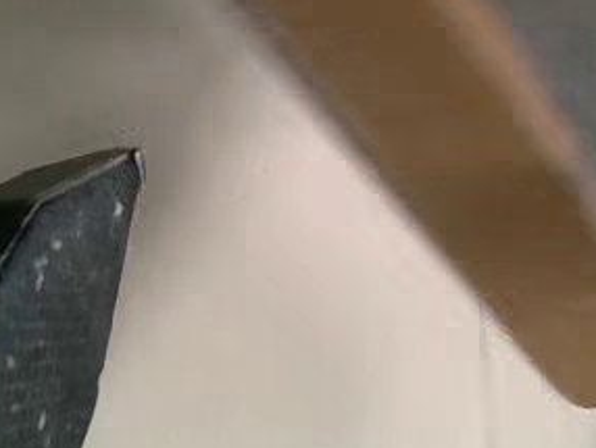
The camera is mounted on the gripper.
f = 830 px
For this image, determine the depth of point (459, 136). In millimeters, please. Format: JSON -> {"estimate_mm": 93}
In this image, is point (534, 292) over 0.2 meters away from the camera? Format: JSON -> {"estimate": false}
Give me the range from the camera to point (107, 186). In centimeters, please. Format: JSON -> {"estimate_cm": 9.0}
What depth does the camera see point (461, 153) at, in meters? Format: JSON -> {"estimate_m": 0.094}
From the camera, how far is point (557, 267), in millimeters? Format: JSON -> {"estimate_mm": 105}
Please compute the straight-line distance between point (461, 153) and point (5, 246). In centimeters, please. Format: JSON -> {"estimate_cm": 5.1}
